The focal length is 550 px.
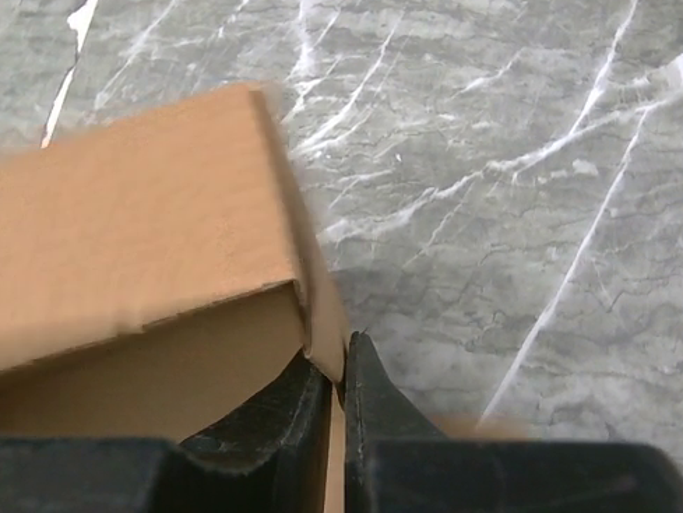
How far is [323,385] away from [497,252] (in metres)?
0.103

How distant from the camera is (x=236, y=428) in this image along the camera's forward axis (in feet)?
0.268

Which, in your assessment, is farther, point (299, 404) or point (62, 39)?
point (62, 39)

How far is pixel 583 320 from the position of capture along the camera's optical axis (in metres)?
0.179

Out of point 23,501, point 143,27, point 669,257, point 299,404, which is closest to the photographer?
point 23,501

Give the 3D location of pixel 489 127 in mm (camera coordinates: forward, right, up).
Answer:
(199, 54, 46)

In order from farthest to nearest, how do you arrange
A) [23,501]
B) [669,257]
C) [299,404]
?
[669,257] > [299,404] > [23,501]

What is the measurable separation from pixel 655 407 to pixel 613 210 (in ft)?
0.220

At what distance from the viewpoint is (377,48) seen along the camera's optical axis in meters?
0.211

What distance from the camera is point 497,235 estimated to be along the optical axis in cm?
18.9

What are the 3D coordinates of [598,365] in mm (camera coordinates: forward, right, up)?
(175, 84, -36)

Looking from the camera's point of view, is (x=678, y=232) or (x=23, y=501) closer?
(x=23, y=501)

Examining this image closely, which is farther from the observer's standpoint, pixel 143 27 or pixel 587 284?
pixel 143 27

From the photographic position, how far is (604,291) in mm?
181

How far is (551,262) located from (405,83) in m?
0.084

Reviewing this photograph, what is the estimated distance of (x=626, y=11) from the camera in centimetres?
20.6

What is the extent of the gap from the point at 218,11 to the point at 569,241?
0.160 metres

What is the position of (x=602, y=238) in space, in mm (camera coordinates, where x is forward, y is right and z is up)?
(185, 90, 6)

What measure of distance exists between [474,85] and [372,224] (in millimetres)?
65

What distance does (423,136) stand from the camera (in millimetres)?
200

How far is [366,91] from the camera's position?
0.207 meters

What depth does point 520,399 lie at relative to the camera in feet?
0.572
